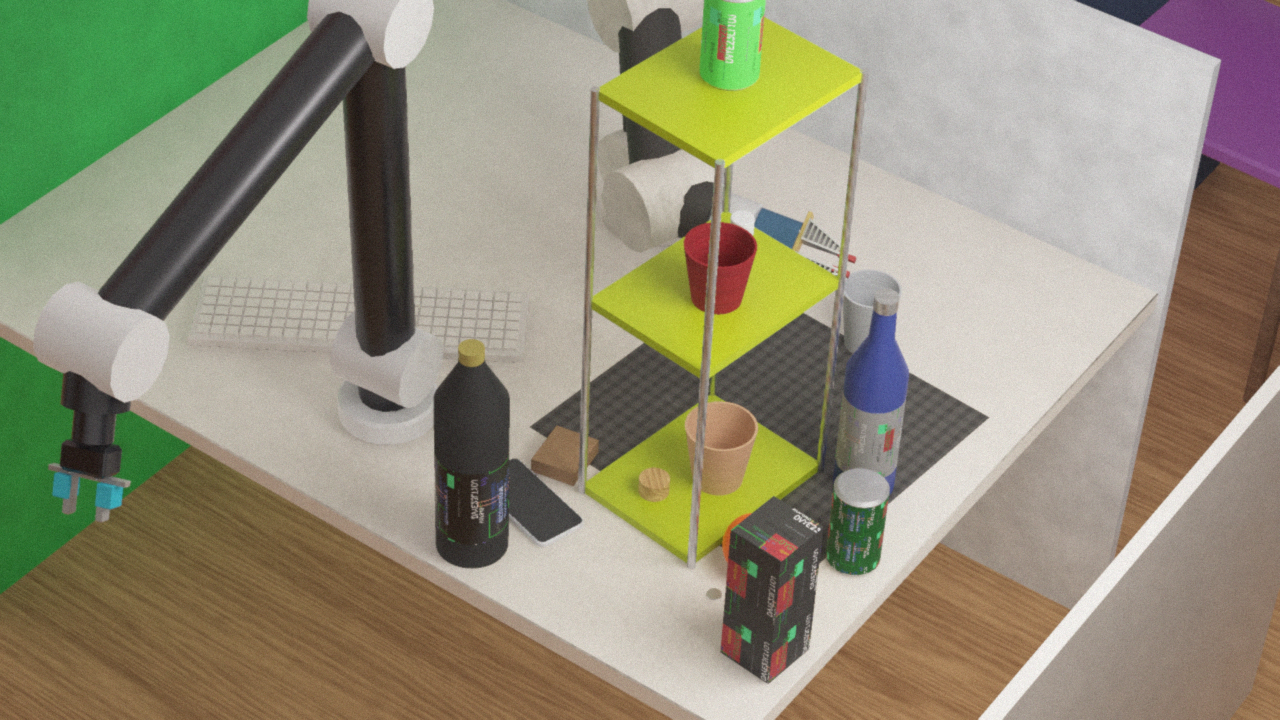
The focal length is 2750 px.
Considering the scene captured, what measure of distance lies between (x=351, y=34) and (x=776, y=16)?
100.0 cm

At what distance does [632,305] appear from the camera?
3179 millimetres

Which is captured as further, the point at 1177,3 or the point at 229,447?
the point at 1177,3

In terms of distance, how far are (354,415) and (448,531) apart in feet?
0.832

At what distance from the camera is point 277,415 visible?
3.472 meters

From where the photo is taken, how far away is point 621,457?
341.9 centimetres

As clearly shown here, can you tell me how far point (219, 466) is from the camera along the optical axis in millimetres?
4320

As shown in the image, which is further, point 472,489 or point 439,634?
point 439,634

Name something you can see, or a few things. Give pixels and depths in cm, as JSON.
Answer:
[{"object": "phone", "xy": [538, 507], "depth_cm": 335.3}, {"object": "box", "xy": [770, 589], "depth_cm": 306.6}]

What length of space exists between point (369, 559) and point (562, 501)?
34.85 inches

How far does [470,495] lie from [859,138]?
0.612 meters

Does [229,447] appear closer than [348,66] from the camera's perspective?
No

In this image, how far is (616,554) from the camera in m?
3.309

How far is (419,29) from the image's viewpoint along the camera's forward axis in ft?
10.091

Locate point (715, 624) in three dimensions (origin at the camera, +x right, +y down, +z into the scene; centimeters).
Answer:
(8.9, 31.0, 322.9)

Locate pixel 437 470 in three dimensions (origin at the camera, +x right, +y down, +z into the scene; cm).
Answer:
(-23.6, 12.9, 320.9)

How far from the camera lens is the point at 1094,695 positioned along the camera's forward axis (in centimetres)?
327.1

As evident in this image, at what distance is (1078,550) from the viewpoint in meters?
4.078
